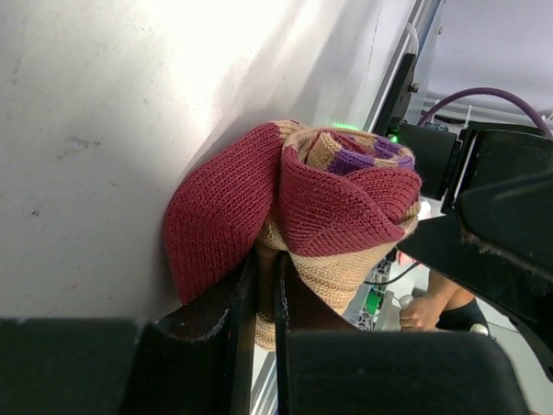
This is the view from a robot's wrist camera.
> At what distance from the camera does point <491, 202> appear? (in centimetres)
10.7cm
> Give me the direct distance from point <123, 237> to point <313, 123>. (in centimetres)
12.4cm
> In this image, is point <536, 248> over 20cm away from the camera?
No
